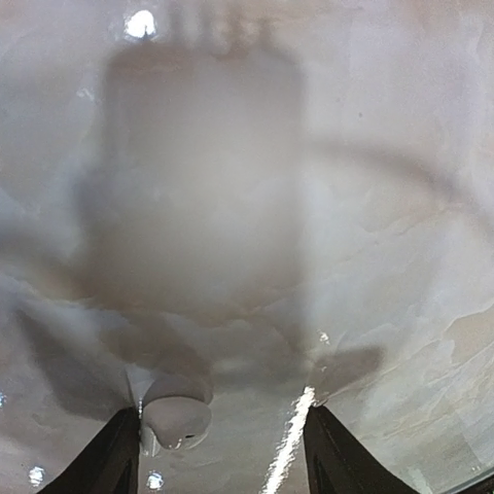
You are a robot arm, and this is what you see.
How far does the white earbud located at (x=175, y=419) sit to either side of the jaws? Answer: left by 0.012 m
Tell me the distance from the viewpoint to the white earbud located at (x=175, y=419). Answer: 0.084 m
